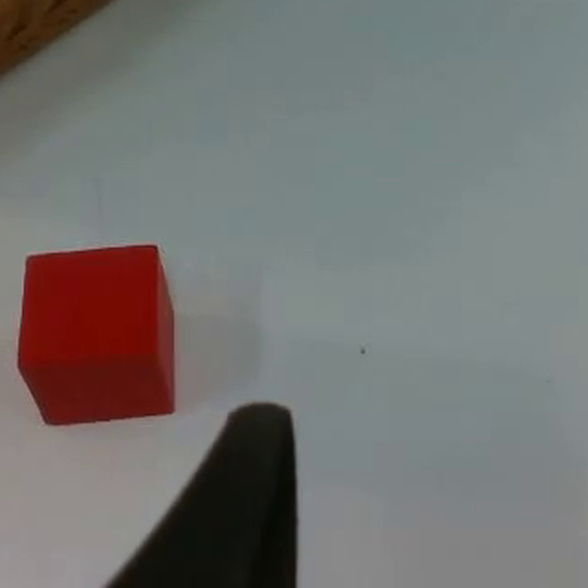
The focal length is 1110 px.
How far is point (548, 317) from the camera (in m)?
0.453
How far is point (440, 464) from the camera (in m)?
0.413
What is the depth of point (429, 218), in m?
0.487
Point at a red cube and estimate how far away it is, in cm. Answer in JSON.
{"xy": [98, 312], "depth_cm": 40.0}
